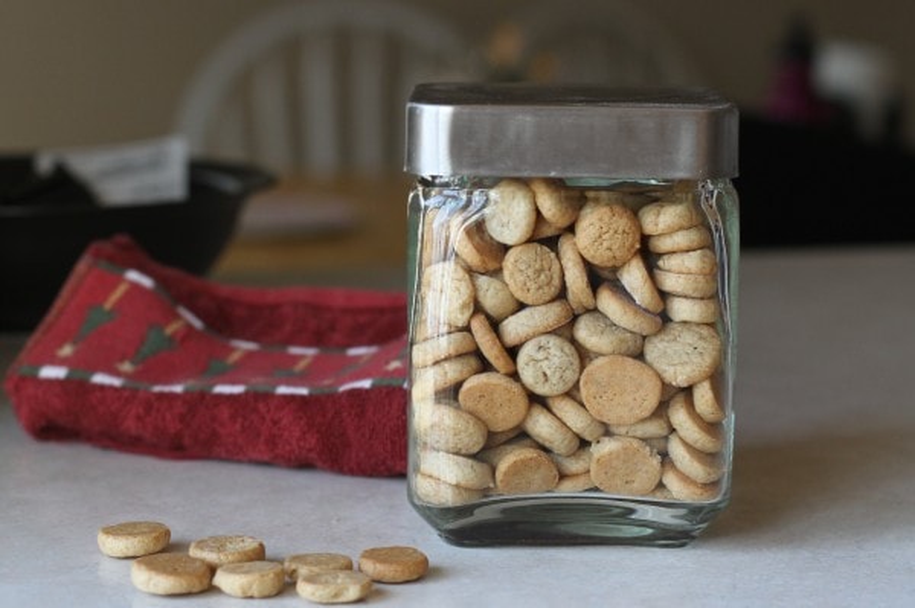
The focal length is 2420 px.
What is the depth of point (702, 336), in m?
0.80
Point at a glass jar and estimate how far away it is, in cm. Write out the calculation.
Location: (571, 313)
Edges: (571, 89), (571, 541)
Size in pixels = 541 - 89 = 452 px
Actual size ≈ 14.8 cm
Depth = focal length × actual size / size in pixels = 2420 × 14.8 / 452 = 79.2 cm
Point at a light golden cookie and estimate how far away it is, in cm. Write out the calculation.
Location: (170, 575)
Edges: (130, 572), (211, 576)
Size in pixels = √((211 - 130)² + (576 - 572)²) = 81 px
Actual size ≈ 2.6 cm
Depth = focal length × actual size / size in pixels = 2420 × 2.6 / 81 = 77.7 cm
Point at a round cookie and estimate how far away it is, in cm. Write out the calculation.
Location: (619, 389)
Edges: (580, 383), (659, 395)
Size in pixels = √((659 - 580)² + (395 - 383)²) = 80 px
Actual size ≈ 2.6 cm
Depth = focal length × actual size / size in pixels = 2420 × 2.6 / 80 = 78.7 cm
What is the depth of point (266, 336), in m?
1.02
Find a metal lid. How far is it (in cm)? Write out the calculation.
Location: (569, 133)
Edges: (407, 127), (737, 136)
Size in pixels = √((737 - 407)² + (136 - 127)²) = 330 px
Actual size ≈ 10.6 cm
Depth = focal length × actual size / size in pixels = 2420 × 10.6 / 330 = 77.7 cm
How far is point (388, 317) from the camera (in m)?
1.02
